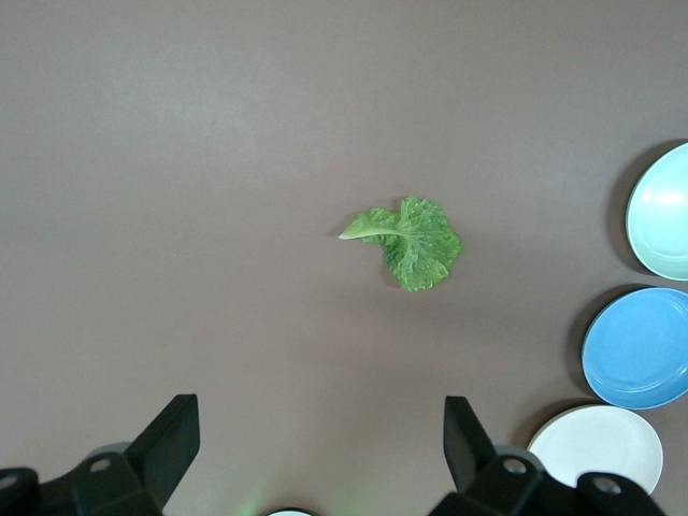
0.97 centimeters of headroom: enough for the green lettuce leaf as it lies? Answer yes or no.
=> No.
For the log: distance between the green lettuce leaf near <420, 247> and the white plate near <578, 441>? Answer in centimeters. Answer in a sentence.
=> Measured in 3D, the distance from the green lettuce leaf near <420, 247> to the white plate near <578, 441> is 42.8 centimeters.
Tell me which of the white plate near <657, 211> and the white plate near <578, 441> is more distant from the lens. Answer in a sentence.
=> When the white plate near <657, 211> and the white plate near <578, 441> are compared by camera distance, the farther is the white plate near <578, 441>.
